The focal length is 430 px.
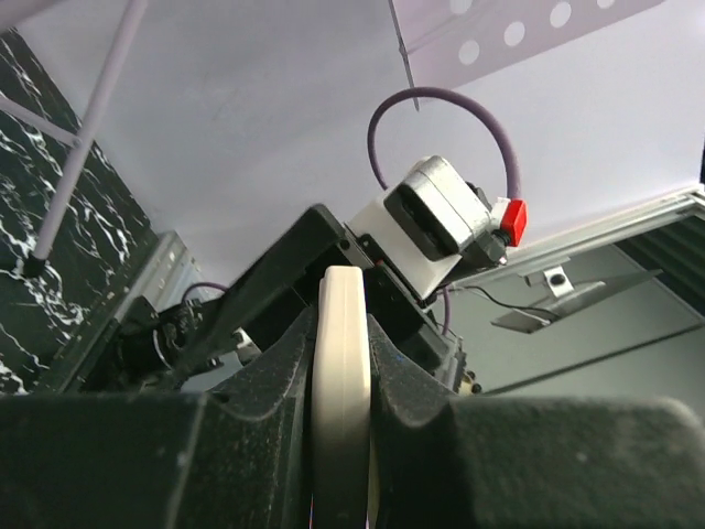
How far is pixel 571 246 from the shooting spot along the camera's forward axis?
0.810 meters

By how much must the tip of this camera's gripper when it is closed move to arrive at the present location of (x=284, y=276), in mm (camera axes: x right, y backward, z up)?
(-28, -65, 14)

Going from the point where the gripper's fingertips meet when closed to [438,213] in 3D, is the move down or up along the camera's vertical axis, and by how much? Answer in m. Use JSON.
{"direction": "up", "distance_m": 0.043}

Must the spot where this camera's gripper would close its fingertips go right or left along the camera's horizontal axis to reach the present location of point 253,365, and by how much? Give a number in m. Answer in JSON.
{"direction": "left", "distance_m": 0.018}

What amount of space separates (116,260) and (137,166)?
0.182m

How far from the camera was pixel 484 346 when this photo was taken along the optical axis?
10.409 feet

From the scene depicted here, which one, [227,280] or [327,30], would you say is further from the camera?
[227,280]

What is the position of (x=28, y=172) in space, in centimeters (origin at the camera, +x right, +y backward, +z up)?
(-37.0, -49.8, 11.2)

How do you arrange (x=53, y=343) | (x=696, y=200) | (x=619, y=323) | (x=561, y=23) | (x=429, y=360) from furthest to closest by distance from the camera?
(x=619, y=323) → (x=696, y=200) → (x=53, y=343) → (x=561, y=23) → (x=429, y=360)

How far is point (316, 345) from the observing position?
0.103 m

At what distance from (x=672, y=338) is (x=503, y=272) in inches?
105.34

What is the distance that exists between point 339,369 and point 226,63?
63.5 cm

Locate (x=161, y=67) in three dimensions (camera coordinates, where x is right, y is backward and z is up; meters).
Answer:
(-0.264, -0.615, 0.288)

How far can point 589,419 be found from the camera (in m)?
0.033

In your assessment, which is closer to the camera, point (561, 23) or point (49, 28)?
point (561, 23)

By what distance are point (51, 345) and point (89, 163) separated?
0.292 metres

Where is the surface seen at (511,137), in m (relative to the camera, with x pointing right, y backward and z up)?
(0.279, -0.716, 0.218)

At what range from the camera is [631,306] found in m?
3.022

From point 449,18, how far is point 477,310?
10.712 ft

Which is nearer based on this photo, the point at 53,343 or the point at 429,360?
the point at 429,360

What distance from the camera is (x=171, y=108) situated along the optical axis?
0.647 m

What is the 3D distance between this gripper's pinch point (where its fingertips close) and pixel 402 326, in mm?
84

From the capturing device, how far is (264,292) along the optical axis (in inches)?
8.42

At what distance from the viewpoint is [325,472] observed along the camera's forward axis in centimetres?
8.5

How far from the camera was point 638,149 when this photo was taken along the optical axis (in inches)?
29.31

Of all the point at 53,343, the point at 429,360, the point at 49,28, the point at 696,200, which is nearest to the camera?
the point at 429,360

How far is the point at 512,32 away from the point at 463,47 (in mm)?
47
